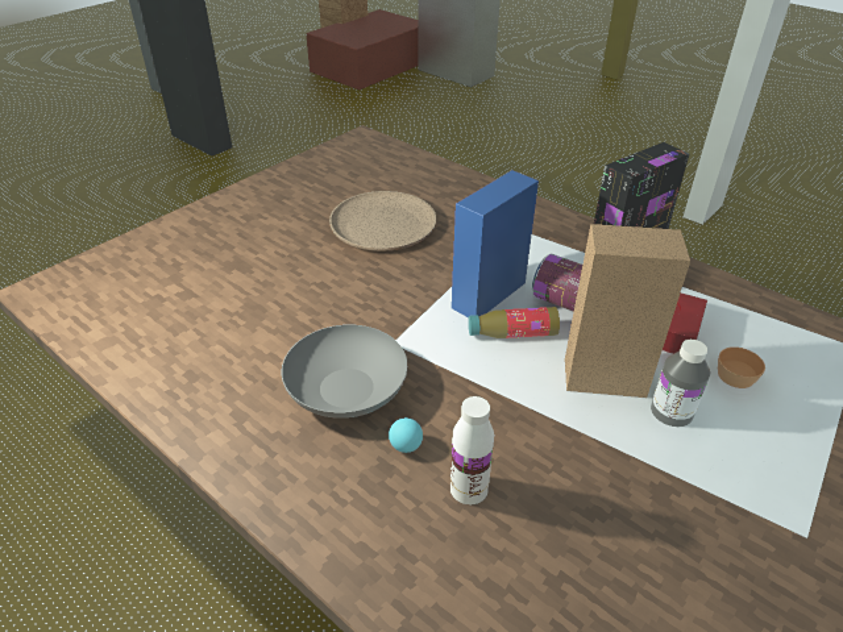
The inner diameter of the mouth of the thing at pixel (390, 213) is 7.5 in.
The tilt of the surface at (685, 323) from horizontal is 0°.
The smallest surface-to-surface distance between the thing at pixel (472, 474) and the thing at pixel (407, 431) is 2.2 in.
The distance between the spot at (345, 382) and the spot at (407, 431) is 6.0 in.
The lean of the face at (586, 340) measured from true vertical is 0°.
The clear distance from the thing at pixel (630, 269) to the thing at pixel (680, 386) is 0.3 in.
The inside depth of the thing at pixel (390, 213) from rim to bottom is 0.7 in.
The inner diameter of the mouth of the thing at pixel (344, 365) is 6.6 in.
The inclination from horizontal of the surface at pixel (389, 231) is 0°.
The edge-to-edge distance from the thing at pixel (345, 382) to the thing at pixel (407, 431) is 1.1 in.
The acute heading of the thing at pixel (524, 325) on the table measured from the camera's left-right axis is 5°.
